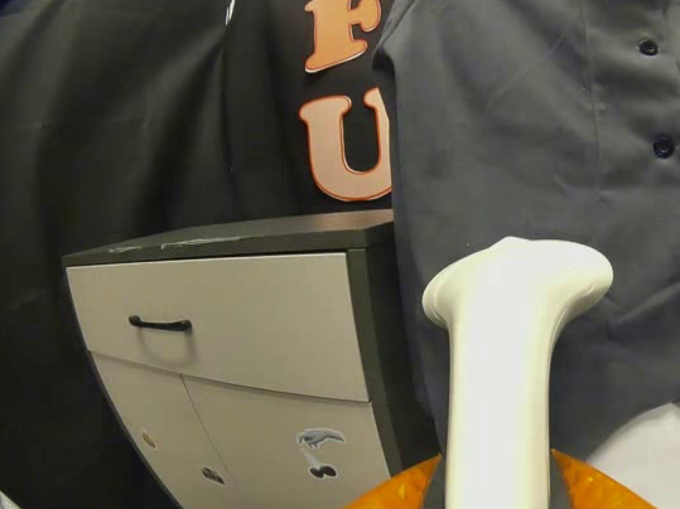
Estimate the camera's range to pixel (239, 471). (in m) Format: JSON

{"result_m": 0.520}

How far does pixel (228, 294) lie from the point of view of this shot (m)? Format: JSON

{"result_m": 0.405}

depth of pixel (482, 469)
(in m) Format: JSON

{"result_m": 0.095}

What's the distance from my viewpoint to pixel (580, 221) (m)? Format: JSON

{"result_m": 0.252}

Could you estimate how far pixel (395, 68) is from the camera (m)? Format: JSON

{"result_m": 0.295}

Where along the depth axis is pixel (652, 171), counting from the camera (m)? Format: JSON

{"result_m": 0.222}

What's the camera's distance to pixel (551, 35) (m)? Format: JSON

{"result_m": 0.255}

